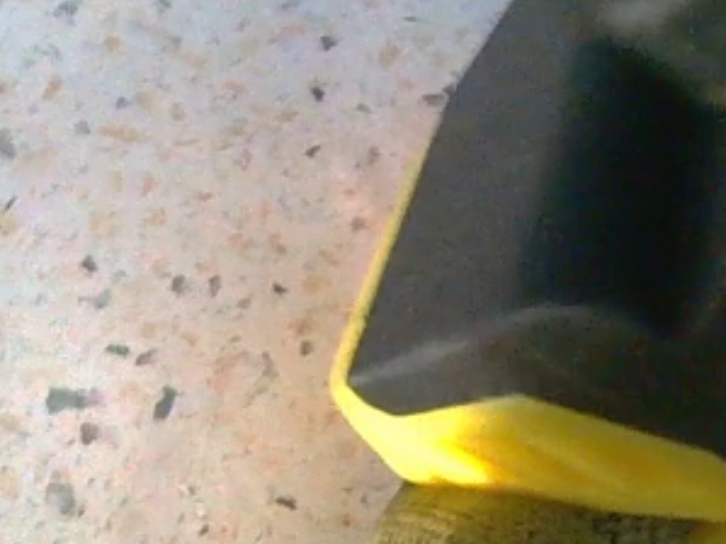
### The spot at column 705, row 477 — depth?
The depth is 2.3 inches.

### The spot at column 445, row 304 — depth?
The depth is 2.5 inches.

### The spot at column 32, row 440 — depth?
The depth is 4.5 inches.

